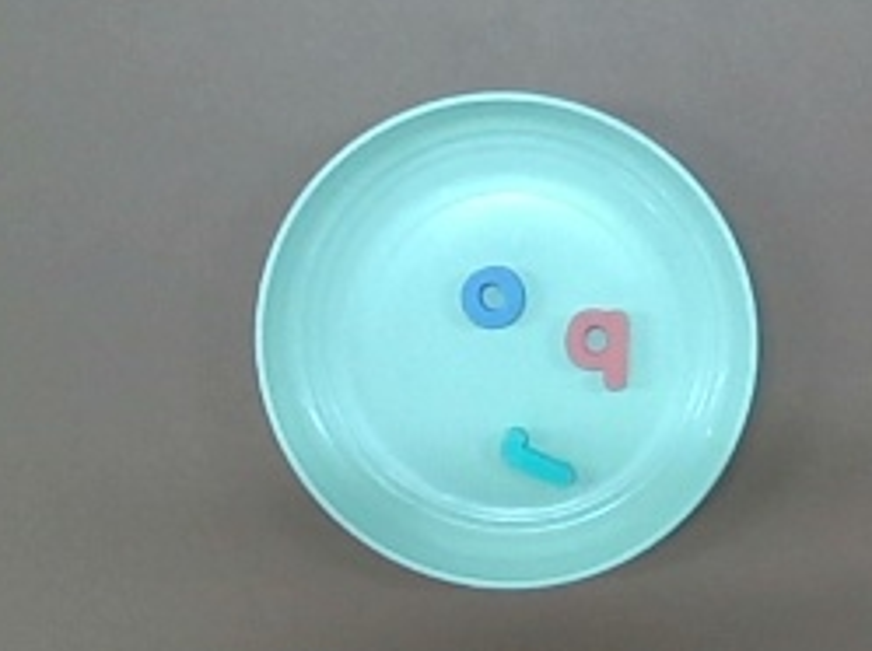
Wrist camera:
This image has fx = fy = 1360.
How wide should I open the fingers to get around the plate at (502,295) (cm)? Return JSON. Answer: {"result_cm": 19.7}
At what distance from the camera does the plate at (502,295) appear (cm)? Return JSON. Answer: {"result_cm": 54.8}
